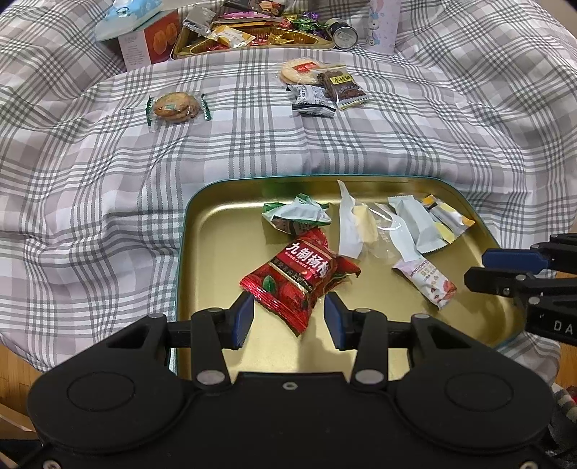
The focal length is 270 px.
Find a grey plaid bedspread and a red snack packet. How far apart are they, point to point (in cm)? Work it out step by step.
Grey plaid bedspread: at (473, 106), depth: about 34.3 cm
Red snack packet: at (289, 284), depth: about 20.5 cm
Gap across the image: about 40.8 cm
Depth gap = 34.3 - 20.5 = 13.8 cm
Straight-line distance = sqrt(gap across the image^2 + depth gap^2) = sqrt(40.8^2 + 13.8^2) = 43.1 cm
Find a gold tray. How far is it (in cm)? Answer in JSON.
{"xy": [227, 238], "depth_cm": 25.2}
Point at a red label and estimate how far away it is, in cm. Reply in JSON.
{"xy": [309, 65], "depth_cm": 34.5}
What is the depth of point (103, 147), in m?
0.275
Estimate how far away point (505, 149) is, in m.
0.309
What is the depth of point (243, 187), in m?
0.259
